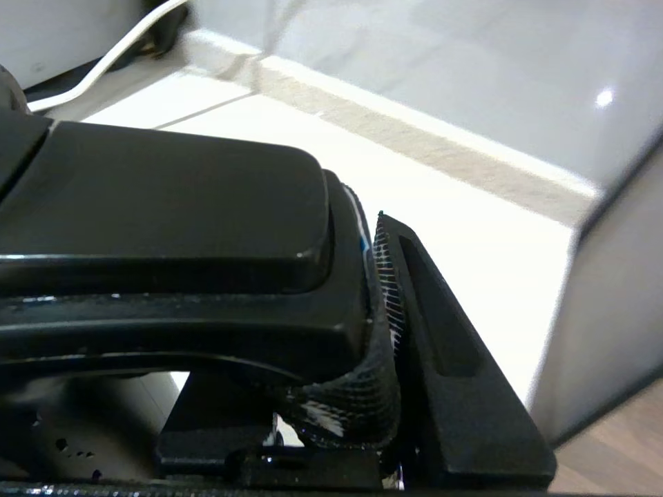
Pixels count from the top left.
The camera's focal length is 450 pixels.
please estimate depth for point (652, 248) 42.8 centimetres.
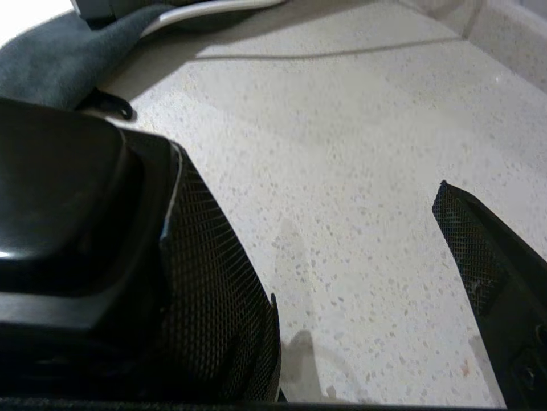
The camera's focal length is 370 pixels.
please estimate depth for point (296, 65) 35.4 centimetres.
